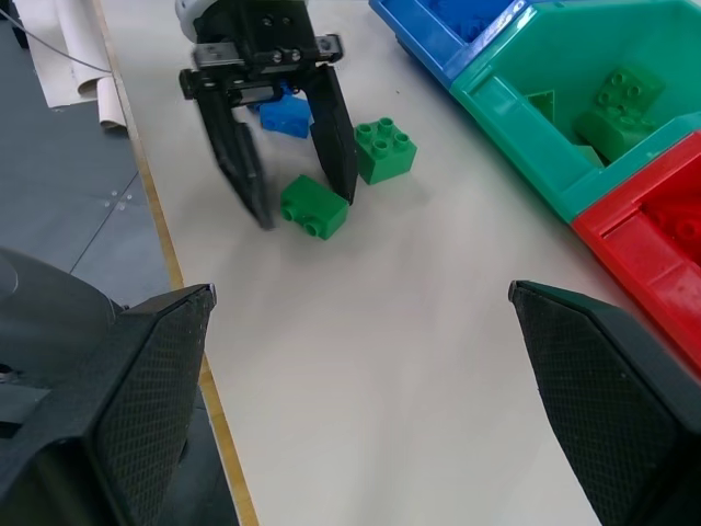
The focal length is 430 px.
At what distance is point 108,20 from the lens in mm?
326

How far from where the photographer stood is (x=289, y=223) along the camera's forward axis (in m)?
0.238

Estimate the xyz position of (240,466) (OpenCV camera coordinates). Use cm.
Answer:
(-4.0, 7.9, 16.5)

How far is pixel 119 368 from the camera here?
0.061 m

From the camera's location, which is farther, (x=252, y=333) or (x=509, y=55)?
(x=509, y=55)

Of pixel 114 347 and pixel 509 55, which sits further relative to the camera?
pixel 509 55

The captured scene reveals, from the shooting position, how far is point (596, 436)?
0.071 m

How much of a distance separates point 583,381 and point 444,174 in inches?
8.52

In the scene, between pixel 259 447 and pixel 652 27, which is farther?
pixel 652 27

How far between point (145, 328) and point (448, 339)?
6.40 inches

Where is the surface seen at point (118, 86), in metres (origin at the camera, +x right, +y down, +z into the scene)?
(-0.144, -0.112, 0.274)

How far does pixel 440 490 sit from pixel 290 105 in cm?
21.8

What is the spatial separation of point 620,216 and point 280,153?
7.30 inches

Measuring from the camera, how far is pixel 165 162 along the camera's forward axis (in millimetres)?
249

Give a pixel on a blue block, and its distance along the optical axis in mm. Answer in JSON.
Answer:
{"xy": [287, 113], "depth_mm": 259}

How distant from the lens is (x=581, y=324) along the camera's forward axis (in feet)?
0.245

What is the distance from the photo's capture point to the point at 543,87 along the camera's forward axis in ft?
0.977

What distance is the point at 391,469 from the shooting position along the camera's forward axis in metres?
0.171
